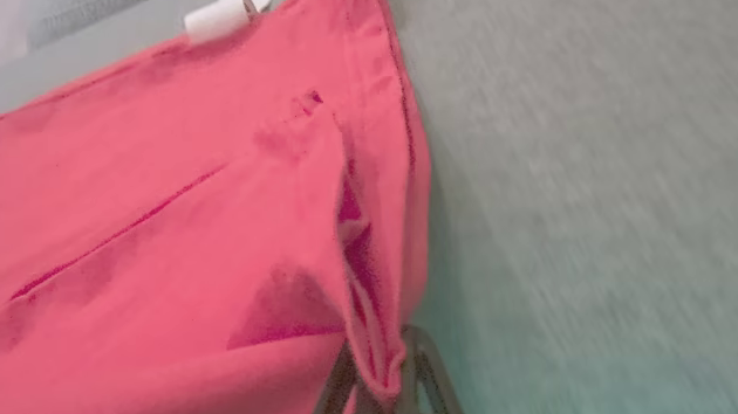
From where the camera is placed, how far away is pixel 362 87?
0.19 meters

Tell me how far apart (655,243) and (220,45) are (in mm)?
184

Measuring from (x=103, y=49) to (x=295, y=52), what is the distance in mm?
143

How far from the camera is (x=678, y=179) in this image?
148 millimetres

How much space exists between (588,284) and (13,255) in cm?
18.0

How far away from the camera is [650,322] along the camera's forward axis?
0.13 meters

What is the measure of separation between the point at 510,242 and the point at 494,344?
29 millimetres

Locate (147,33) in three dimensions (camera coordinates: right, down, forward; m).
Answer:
(-0.111, -0.086, 0.307)

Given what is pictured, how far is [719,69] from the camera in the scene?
0.555 feet

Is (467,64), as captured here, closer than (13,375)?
No

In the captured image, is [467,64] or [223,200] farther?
[467,64]

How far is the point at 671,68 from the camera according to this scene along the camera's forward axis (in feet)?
0.57

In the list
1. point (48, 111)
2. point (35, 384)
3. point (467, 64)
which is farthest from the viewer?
point (48, 111)

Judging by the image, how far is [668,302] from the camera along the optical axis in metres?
0.13

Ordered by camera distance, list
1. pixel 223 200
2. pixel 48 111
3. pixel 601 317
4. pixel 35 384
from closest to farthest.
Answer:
pixel 601 317
pixel 35 384
pixel 223 200
pixel 48 111

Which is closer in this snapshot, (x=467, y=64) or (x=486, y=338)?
(x=486, y=338)

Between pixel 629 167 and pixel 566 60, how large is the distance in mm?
50

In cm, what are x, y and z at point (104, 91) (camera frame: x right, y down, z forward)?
(-10.9, -4.7, 25.1)

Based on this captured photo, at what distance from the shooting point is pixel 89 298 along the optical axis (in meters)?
0.17

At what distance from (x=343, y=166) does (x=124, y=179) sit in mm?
95

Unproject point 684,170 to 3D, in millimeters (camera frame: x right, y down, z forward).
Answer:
(81, -9, 150)

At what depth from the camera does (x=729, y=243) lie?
0.13m

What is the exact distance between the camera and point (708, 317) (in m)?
0.12
